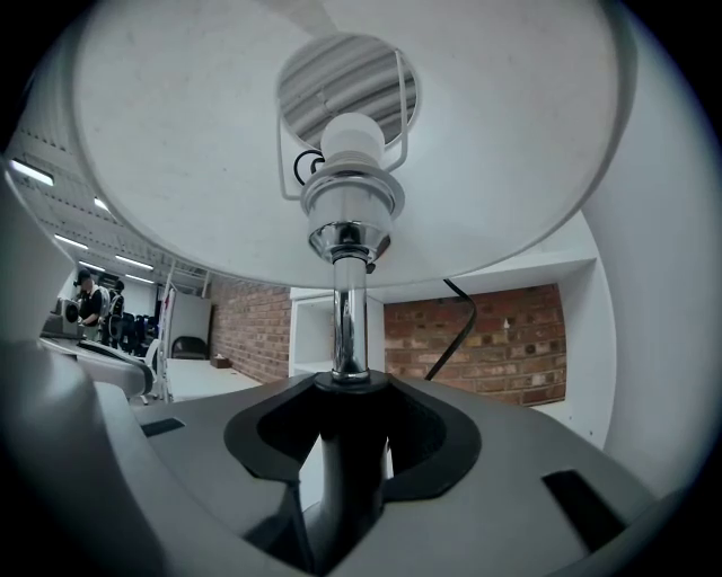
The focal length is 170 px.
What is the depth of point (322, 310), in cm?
75.1
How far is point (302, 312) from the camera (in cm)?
65.2
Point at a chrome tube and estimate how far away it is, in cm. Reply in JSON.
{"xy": [350, 269], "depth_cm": 9.1}
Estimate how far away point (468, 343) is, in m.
0.571
